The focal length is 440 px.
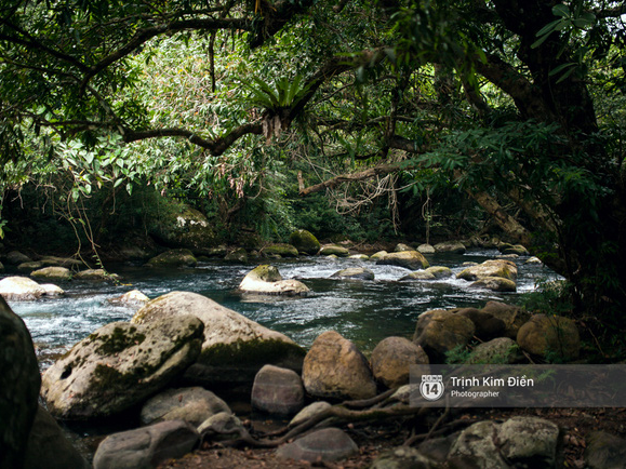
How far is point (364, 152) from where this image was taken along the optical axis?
7281 mm

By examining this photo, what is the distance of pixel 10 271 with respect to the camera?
1182cm

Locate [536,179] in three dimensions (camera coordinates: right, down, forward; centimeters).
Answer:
(162, -40, 326)

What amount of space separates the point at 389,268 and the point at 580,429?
11.3 metres

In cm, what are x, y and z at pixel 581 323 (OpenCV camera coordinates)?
(246, 82, 413)

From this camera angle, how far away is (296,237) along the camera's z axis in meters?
18.8

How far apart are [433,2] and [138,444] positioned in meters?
3.15

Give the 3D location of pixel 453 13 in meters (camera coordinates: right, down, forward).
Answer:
(0.60, -0.94, 1.90)

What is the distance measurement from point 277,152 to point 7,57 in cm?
465

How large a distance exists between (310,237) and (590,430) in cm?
1607

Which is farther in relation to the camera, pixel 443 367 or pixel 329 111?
pixel 329 111

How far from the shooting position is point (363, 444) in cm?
326

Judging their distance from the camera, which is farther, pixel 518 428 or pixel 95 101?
pixel 95 101

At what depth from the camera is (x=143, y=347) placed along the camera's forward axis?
4.18m

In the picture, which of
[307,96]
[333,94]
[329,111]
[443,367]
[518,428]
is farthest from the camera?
[329,111]

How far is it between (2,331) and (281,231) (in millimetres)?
15988

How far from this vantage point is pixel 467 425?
3402 millimetres

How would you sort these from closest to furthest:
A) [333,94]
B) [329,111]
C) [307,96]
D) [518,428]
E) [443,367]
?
[518,428] < [307,96] < [443,367] < [333,94] < [329,111]

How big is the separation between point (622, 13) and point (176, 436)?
189 inches

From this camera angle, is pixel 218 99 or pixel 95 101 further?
pixel 218 99

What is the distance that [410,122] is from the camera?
19.9 feet

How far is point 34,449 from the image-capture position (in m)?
2.58

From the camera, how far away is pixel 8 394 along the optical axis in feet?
6.41
